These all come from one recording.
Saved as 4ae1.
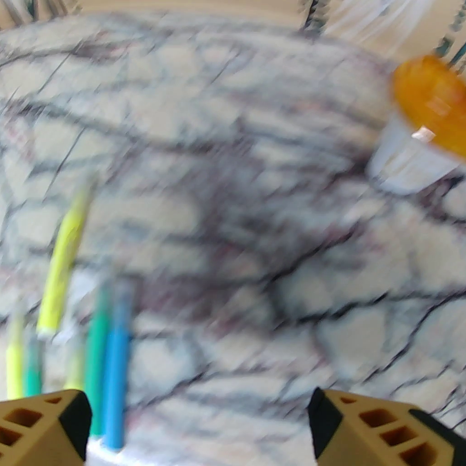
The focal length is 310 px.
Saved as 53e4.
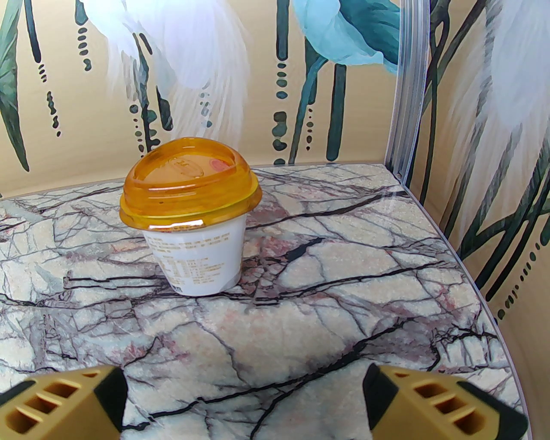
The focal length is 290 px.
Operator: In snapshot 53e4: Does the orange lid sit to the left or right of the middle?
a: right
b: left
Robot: b: left
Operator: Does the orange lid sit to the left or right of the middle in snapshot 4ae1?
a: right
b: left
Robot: a: right
